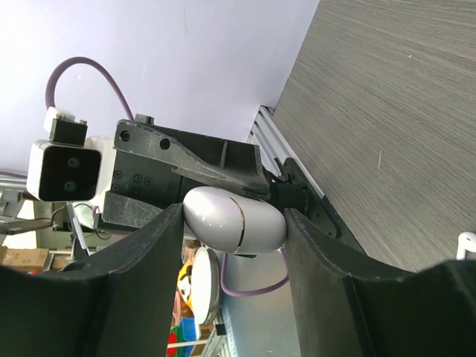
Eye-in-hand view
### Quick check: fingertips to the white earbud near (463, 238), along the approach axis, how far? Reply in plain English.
In the pointing direction, the distance still to close between the jaws and the white earbud near (463, 238) is 4.1 cm.

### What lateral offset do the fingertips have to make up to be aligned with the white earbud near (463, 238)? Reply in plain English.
The left-right offset of the white earbud near (463, 238) with respect to the end effector is 20.0 cm to the right.

